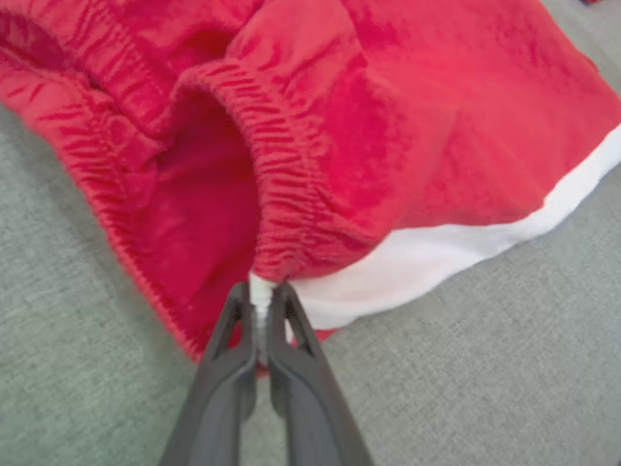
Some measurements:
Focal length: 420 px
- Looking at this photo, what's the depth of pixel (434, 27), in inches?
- 8.3in
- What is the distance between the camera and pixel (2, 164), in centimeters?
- 12.5cm
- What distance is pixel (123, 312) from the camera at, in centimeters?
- 11.7cm
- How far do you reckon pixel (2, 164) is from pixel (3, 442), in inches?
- 3.3in
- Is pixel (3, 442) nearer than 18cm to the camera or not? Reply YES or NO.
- YES
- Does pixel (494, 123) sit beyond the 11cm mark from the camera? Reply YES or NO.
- YES
